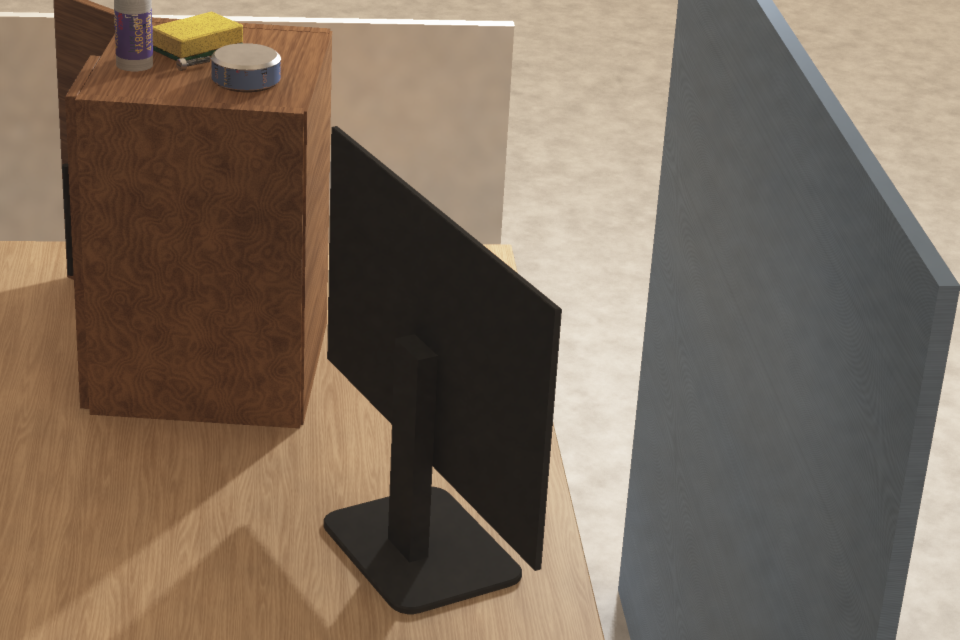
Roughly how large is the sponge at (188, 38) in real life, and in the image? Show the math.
Actual span ≈ 11.6 cm
Edge pixels: (153, 48), (242, 25)
Span in pixels = √((242 - 153)² + (48 - 25)²) = 92 px
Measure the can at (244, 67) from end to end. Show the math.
Actual span ≈ 8.4 cm
Edge pixels: (211, 67), (280, 67)
Span in pixels = 280 - 211 = 69 px
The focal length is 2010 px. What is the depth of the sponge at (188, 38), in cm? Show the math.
Depth = focal length · actual span / span in pixels = 2010 · 11.6 / 92 = 253.4 cm
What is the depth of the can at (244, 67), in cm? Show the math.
Depth = focal length · actual span / span in pixels = 2010 · 8.4 / 69 = 244.7 cm
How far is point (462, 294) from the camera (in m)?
2.148
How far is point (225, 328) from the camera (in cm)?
254.8
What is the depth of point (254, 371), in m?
2.575
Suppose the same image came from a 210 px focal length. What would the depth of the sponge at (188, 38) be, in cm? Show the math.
Depth = focal length · actual span / span in pixels = 210 · 11.6 / 92 = 26.5 cm
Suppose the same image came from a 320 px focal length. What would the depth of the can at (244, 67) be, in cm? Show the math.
Depth = focal length · actual span / span in pixels = 320 · 8.4 / 69 = 39.0 cm
